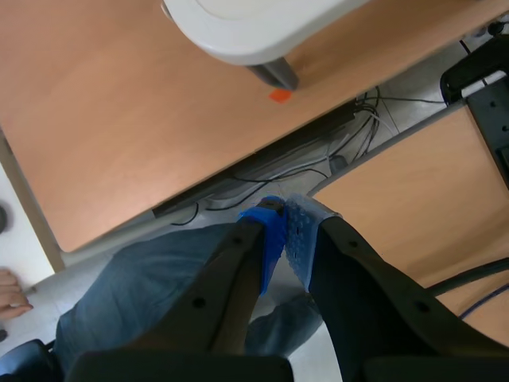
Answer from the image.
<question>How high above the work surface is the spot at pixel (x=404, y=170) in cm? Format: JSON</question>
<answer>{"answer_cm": 0.0}</answer>
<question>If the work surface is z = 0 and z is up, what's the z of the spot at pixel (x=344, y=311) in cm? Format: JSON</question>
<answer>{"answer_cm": 33.7}</answer>
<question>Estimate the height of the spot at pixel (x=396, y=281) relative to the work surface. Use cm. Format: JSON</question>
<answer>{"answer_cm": 34.7}</answer>
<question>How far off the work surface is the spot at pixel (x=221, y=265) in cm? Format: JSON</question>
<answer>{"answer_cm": 35.3}</answer>
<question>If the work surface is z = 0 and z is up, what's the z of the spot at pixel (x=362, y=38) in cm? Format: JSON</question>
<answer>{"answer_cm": 0.0}</answer>
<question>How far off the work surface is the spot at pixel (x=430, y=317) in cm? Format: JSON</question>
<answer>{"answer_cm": 35.6}</answer>
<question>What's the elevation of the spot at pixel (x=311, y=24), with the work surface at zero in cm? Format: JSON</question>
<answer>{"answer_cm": 21.1}</answer>
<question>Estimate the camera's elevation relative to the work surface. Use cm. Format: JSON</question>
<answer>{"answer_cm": 42.5}</answer>
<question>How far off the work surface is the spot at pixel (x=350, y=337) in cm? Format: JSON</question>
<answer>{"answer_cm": 34.0}</answer>
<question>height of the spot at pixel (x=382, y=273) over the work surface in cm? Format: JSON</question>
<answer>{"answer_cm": 34.6}</answer>
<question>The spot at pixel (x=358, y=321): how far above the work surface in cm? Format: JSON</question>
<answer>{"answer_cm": 34.3}</answer>
